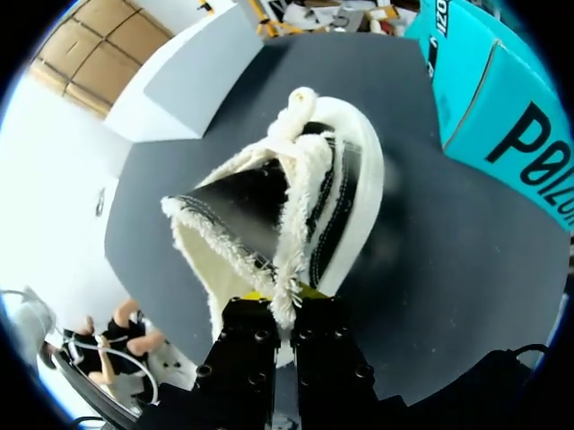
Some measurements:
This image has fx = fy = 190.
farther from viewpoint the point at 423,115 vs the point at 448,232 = the point at 423,115
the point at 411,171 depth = 163 mm
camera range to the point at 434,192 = 150 mm
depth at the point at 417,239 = 148 mm
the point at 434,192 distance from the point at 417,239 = 53 mm
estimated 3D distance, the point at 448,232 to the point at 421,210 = 39 mm
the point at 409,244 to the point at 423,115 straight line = 162 mm
